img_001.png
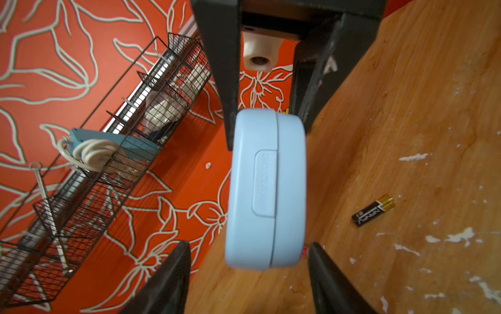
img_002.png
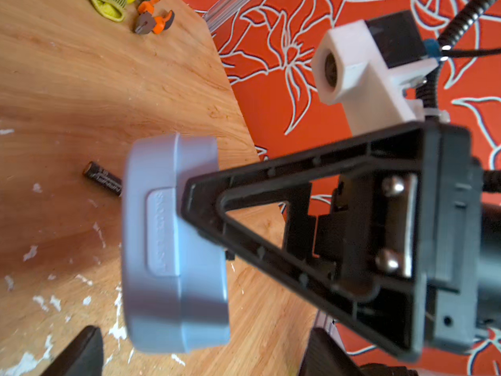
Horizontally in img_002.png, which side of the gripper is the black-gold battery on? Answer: left
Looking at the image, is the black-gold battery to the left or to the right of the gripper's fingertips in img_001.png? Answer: right
